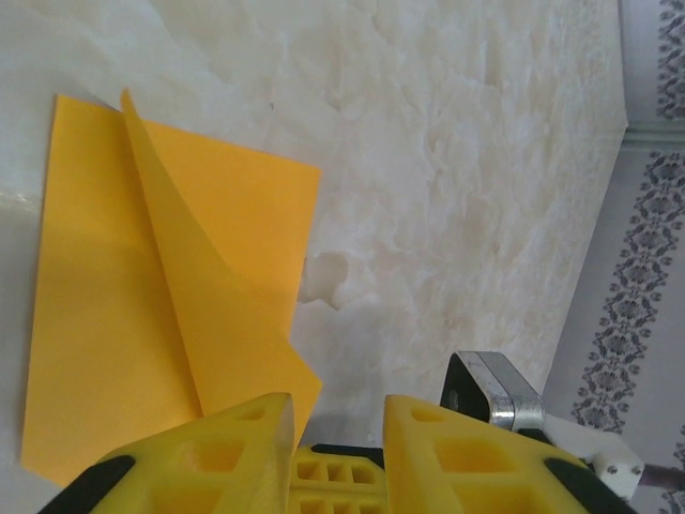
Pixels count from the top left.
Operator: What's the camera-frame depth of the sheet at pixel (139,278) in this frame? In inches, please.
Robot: 5.2in
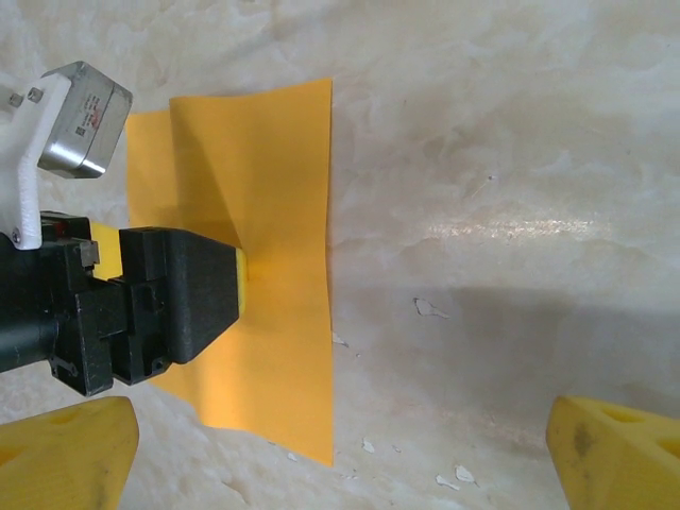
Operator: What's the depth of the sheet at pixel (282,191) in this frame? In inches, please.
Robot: 8.6in
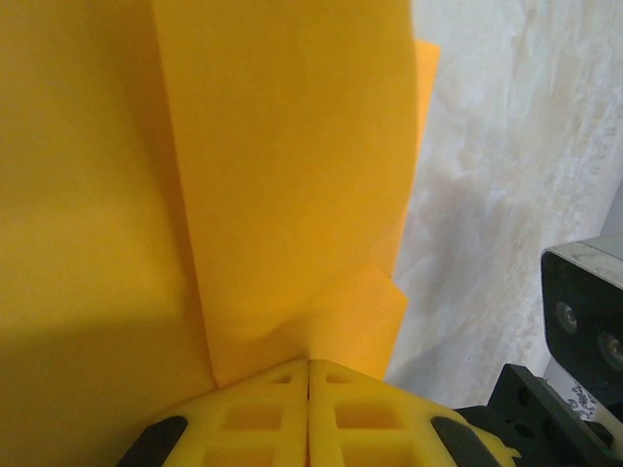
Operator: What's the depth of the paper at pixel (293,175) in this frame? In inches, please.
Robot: 2.7in
